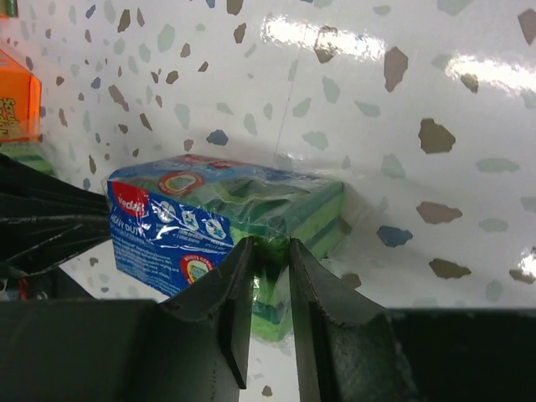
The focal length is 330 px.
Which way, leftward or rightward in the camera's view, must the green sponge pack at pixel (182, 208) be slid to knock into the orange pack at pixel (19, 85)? leftward
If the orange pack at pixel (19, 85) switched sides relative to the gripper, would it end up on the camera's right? yes
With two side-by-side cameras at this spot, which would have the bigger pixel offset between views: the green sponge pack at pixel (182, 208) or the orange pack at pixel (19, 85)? the green sponge pack
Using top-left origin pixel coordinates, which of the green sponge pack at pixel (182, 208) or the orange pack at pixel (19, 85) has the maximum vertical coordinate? the green sponge pack
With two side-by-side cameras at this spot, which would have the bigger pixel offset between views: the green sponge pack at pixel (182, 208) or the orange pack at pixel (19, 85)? the green sponge pack
